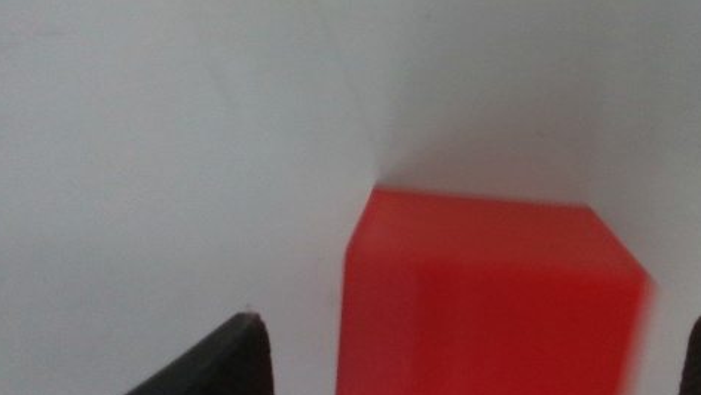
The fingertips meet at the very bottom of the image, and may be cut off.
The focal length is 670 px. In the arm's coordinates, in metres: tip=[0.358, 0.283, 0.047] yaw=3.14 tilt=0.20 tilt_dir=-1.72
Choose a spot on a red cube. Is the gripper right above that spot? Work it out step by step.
Red cube: at (490, 321)
Going straight down, the gripper lands at: (468, 379)
Offset right in the image ≈ 0.003 m
Offset up in the image ≈ 0.011 m
Image right, in the arm's axes = (cos(yaw), sin(yaw)) = (cos(3.14), sin(3.14)) = (-1.000, 0.002)
Image up, in the arm's axes = (-sin(yaw), cos(yaw)) = (-0.002, -1.000)
Move = offset right × image right + offset up × image up = 0.003 × (-1.000, 0.002) + 0.011 × (-0.002, -1.000) = (-0.003, -0.011) m
Goal = tip + move = (0.358, 0.283) + (-0.003, -0.011) = (0.355, 0.272) m
Distance to move = √((-0.003)² + (-0.011)²) = 0.011 m
Lined up (within 0.02 m)? 0.011 < 0.02, so yes
